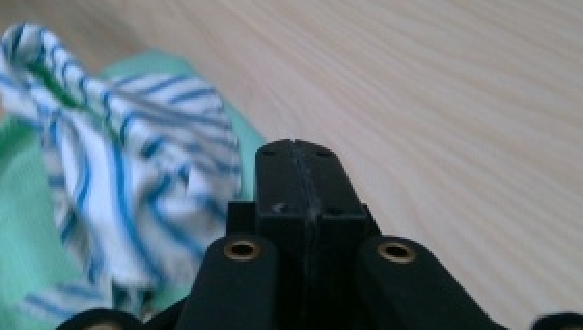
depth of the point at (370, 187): 0.214 metres.
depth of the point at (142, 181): 0.112 metres.
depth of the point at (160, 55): 0.264 metres.
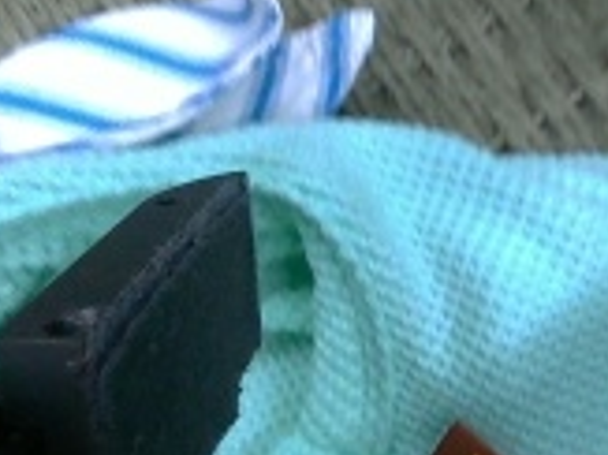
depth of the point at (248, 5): 0.172 metres.
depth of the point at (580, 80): 0.159 metres.
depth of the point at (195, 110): 0.159 metres.
